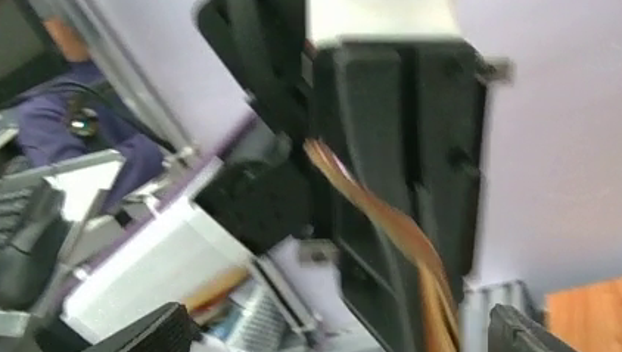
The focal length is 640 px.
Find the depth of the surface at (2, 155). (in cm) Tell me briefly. From the lens, the surface at (2, 155) is about 430.4 centimetres away.
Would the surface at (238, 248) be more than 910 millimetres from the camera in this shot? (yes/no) No.
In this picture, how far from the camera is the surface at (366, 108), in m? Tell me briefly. The z-distance from the camera to the surface at (366, 108) is 0.222 metres.
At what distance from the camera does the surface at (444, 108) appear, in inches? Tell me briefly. The camera is separated from the surface at (444, 108) by 8.9 inches.
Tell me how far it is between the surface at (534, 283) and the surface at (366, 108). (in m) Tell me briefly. The Euclidean distance from the surface at (534, 283) to the surface at (366, 108) measures 0.628 metres.
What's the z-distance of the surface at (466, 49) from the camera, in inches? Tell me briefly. The surface at (466, 49) sits 9.0 inches from the camera.
